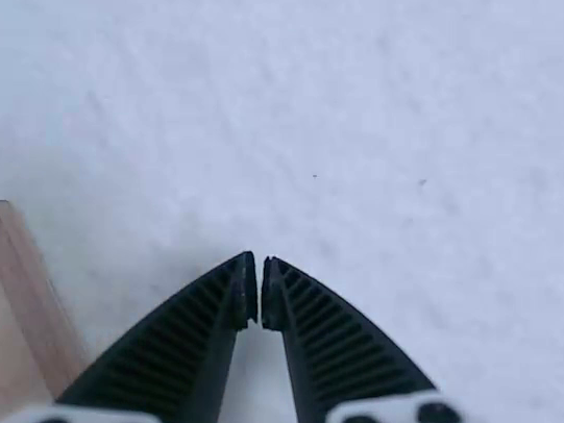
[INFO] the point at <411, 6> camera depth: 14.3 cm
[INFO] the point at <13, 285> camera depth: 15.6 cm
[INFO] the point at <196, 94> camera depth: 15.1 cm
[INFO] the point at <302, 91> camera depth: 14.7 cm
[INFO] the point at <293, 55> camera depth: 14.7 cm
